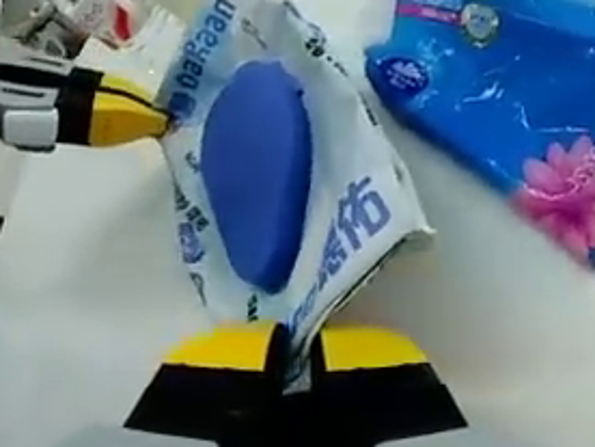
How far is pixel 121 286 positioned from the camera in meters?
0.298

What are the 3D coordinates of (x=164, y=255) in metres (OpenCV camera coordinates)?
(-0.082, 0.022, 0.277)

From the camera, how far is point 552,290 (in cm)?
13.0

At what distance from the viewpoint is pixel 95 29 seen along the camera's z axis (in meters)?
0.300

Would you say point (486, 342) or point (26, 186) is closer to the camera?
point (486, 342)

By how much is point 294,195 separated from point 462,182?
6.6 centimetres

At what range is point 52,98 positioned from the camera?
0.712 ft

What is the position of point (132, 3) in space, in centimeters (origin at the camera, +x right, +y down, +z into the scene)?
(-12.2, -15.5, 28.7)

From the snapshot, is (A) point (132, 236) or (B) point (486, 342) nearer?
(B) point (486, 342)

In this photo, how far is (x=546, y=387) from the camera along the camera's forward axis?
120 mm

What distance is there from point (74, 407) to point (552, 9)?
348 millimetres

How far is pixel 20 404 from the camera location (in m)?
0.335

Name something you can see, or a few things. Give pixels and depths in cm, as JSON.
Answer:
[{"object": "blue tissue packet", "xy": [531, 76], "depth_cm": 14.0}]

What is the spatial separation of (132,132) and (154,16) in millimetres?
108

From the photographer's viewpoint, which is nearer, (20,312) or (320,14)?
(320,14)

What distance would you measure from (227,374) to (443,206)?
0.366 feet

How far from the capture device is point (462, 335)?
14.6cm

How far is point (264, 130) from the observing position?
6.87 inches
